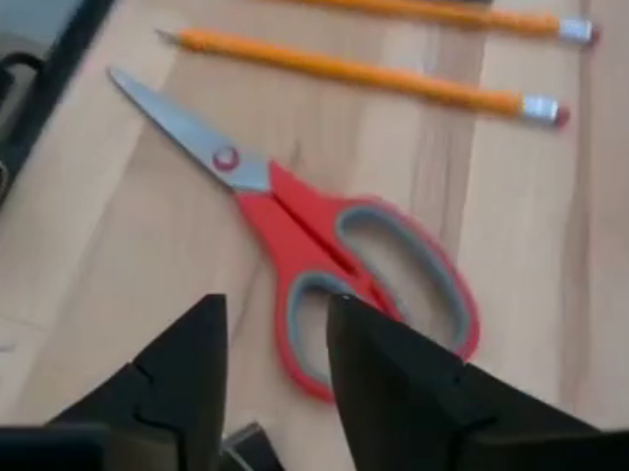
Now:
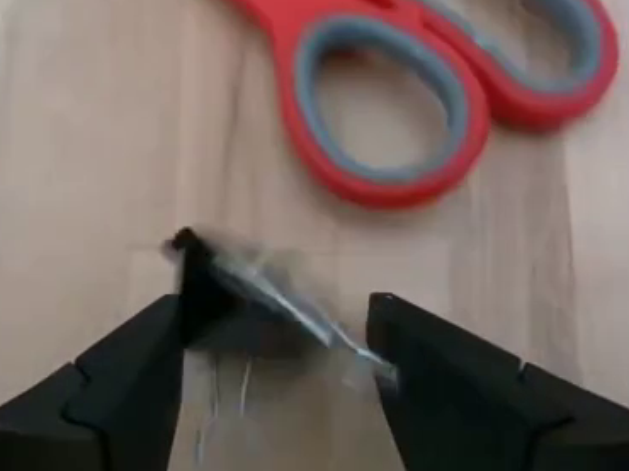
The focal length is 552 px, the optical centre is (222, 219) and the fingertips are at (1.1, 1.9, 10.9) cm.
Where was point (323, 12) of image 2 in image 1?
[312, 266]
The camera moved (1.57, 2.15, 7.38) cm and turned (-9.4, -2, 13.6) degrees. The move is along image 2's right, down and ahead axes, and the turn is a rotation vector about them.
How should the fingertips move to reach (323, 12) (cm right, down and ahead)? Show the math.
Match in image 1: (312, 266)
Lens distortion: small
With the camera's turn undone = (312, 266) rotated by (9.4, 2, -13.6) degrees = (330, 151)
Parallax in y = 151 - 12 = 139 px
Pixels from centre = 151 - 219 = -68 px
Depth = (focal length · move down - pixels from centre · move ahead) / parallax = (552 · 2.15 - (-68) · 7.38) / 139 = (1186.8 - (-501.84)) / 139 = 1688.64 / 139 = 12.1 cm
Right of the camera = (x - centre x) · depth / focal length = (323 - 222) · 12.1 / 552 = 2.2 cm
Down from the camera = (y - centre y) · depth / focal length = (12 - 219) · 12.1 / 552 = -4.5 cm
Offset = (right, down, depth) - fingertips = (2.2, -4.5, 12.1) - (1.1, 1.9, 10.9) = (1.1, -6.4, 1.2) cm
If I closed now, would that point be between the fingertips? no
